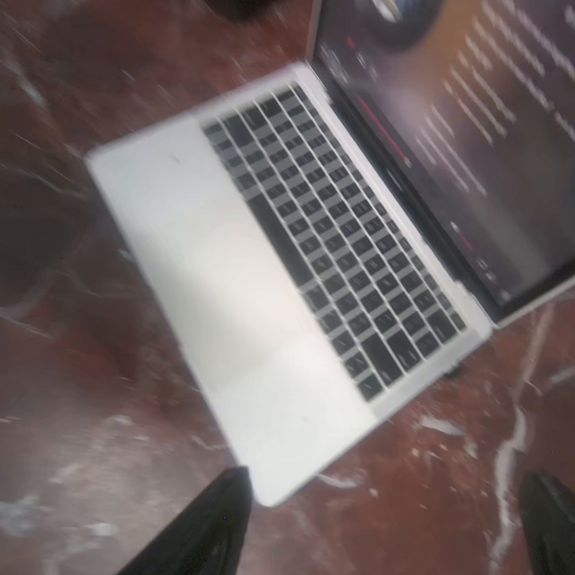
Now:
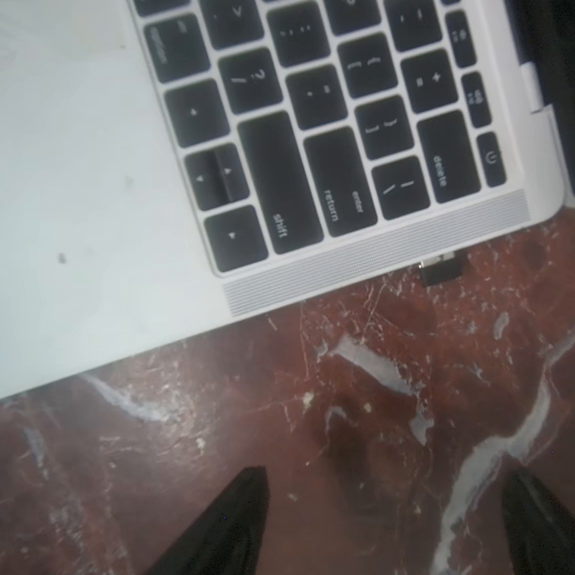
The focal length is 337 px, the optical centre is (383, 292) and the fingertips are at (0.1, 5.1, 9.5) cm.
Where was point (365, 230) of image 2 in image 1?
[419, 365]
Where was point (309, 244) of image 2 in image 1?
[399, 379]
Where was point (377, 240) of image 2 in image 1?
[425, 368]
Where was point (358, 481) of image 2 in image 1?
[451, 487]
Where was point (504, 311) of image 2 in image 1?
[487, 380]
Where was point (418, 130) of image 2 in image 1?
[426, 320]
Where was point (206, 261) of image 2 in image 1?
[360, 400]
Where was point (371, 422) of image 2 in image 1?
[447, 454]
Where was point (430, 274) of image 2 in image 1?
[449, 375]
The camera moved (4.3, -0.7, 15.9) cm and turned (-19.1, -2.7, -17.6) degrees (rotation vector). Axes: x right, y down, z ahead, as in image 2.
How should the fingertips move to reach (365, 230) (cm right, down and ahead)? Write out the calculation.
Same point in image 1: (419, 365)
Lens distortion: small
With the camera's turn undone = (419, 365) rotated by (19.1, 2.7, 17.6) degrees = (428, 263)
Shift in x = 428 - 365 = 63 px
Pixels from centre = 428 - 383 = 45 px
Depth = (focal length * move right - pixels from centre * move ahead) / shift = (337 * 4.3 - 45 * 15.9) / 63 = (1449.1 - 715.5) / 63 = 733.6 / 63 = 11.6 cm
Right of the camera: about -0.6 cm
Down from the camera: about -2.0 cm
From the fingertips = (right, down, depth) - fingertips = (-0.6, -2.0, 11.6) - (0.1, 5.1, 9.5) = (-0.7, -7.1, 2.1) cm
If I closed now, would that point be between the fingertips? no
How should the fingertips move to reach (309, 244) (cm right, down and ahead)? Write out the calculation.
Same point in image 1: (399, 379)
Lens distortion: small
With the camera's turn undone = (399, 379) rotated by (19.1, 2.7, 17.6) degrees = (405, 270)
Shift in x = 405 - 309 = 96 px
Pixels from centre = 405 - 383 = 22 px
Depth = (focal length * move right - pixels from centre * move ahead) / shift = (337 * 4.3 - 22 * 15.9) / 96 = (1449.1 - 349.8) / 96 = 1099.3 / 96 = 11.5 cm
Right of the camera = (x - centre x) * depth / focal length = (309 - 383) * 11.5 / 337 = -2.5 cm
Down from the camera = (y - centre y) * depth / focal length = (244 - 292) * 11.5 / 337 = -1.6 cm
From the fingertips = (right, down, depth) - fingertips = (-2.5, -1.6, 11.5) - (0.1, 5.1, 9.5) = (-2.6, -6.7, 2.0) cm
If I closed now, would that point be between the fingertips? no
